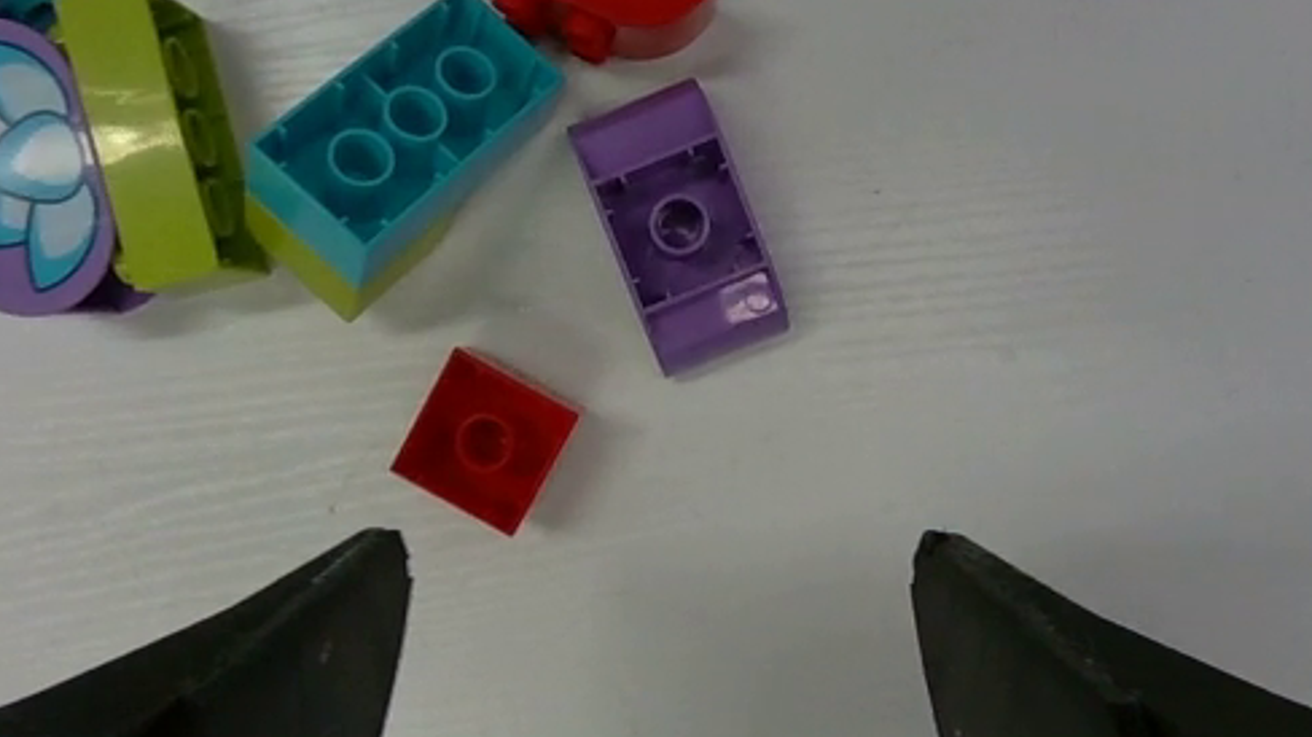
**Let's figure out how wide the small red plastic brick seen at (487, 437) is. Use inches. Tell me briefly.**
About 1.2 in, judging by the image.

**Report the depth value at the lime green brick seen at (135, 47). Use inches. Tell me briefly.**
Close to 8.6 in.

